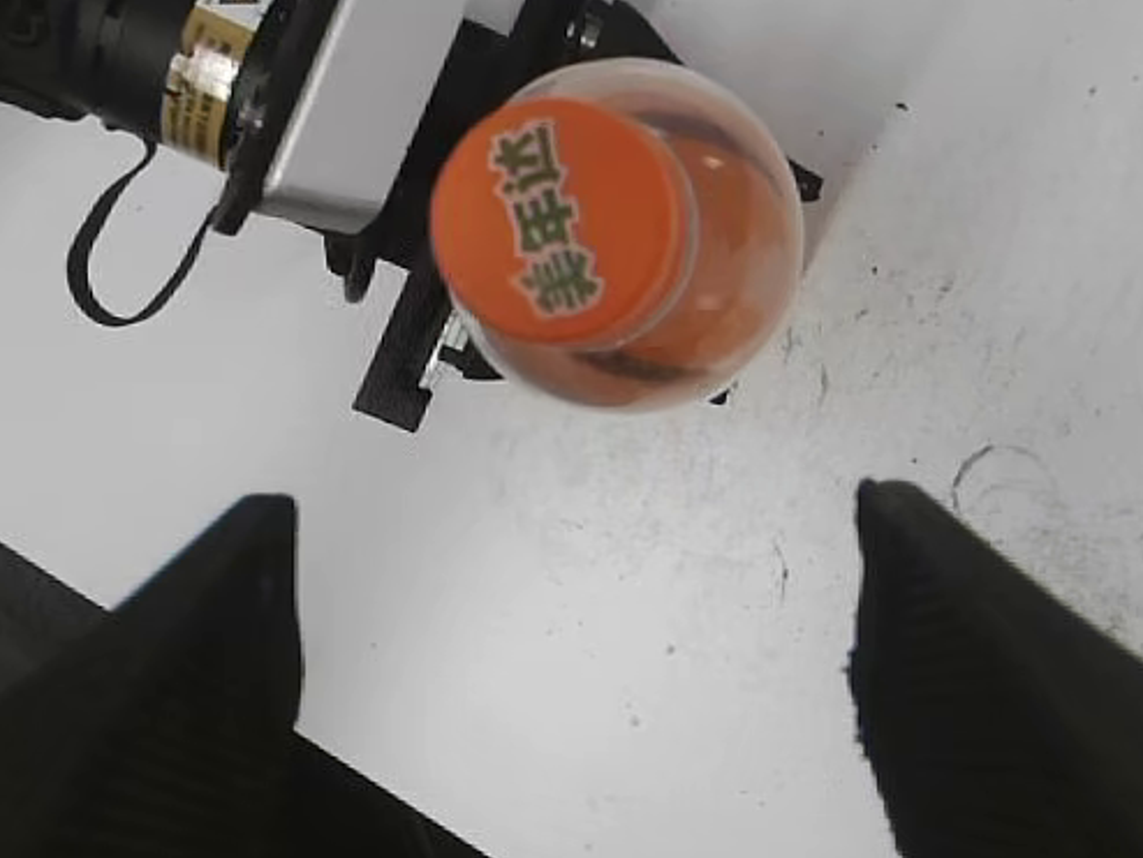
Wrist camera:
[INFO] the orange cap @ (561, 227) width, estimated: 3.1 cm.
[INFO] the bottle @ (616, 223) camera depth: 13.2 cm.
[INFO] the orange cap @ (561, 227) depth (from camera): 13.2 cm.
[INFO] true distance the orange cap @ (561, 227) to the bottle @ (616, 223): 0.7 cm.
